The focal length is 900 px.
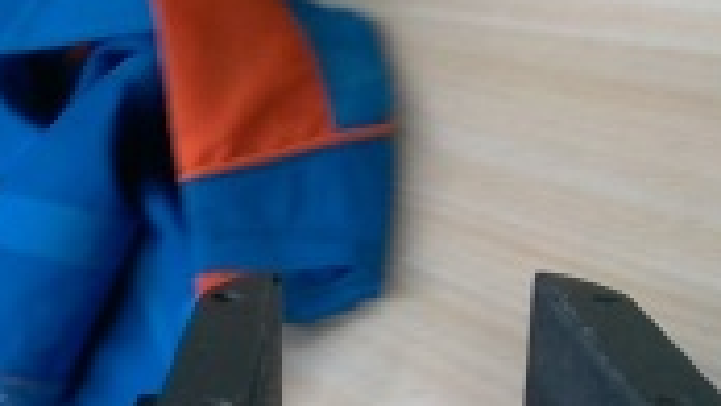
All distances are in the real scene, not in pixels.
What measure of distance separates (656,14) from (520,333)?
6.9cm

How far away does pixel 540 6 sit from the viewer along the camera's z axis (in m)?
0.201

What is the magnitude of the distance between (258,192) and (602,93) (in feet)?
0.232

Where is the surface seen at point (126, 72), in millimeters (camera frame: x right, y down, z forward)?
(-56, -31, 217)

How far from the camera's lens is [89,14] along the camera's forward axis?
22.7 centimetres

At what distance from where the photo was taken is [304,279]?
184mm

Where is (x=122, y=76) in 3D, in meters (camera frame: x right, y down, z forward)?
(-0.057, -0.030, 0.217)

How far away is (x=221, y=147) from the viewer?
0.177 metres

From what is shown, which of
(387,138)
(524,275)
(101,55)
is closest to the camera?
(524,275)

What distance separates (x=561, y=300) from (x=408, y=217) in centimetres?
10.4

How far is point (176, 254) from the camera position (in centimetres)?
21.7

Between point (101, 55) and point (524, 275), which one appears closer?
point (524, 275)

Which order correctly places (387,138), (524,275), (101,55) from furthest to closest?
(101,55)
(387,138)
(524,275)

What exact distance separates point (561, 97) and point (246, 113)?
0.209 ft

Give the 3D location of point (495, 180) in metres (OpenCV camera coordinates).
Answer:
(0.027, -0.004, 0.187)

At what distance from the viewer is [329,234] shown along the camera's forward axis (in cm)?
18.1

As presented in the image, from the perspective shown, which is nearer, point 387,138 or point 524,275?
point 524,275

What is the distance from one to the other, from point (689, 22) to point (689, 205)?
0.039 metres

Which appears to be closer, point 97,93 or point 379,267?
point 379,267

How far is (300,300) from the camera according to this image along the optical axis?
0.188 m

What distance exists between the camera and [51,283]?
20.6 centimetres

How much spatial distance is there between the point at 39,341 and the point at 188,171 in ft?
0.216

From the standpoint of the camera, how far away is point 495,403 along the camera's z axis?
16.5 centimetres
